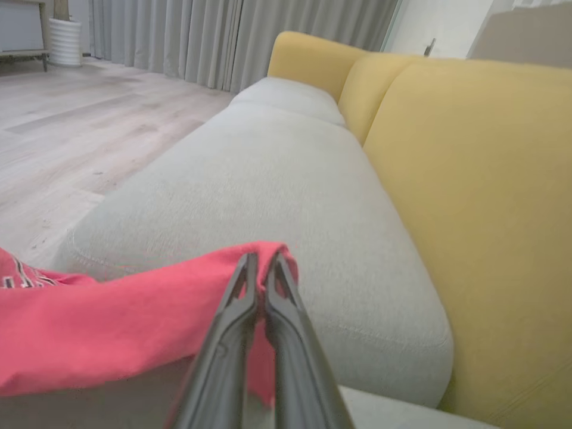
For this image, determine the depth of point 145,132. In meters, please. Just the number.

1.648

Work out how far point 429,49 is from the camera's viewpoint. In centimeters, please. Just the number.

180.3

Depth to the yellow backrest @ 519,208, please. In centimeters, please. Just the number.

42.0

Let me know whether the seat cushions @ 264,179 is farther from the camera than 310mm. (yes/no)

yes

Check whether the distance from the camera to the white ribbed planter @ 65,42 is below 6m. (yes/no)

yes

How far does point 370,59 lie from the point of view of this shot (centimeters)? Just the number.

178.1

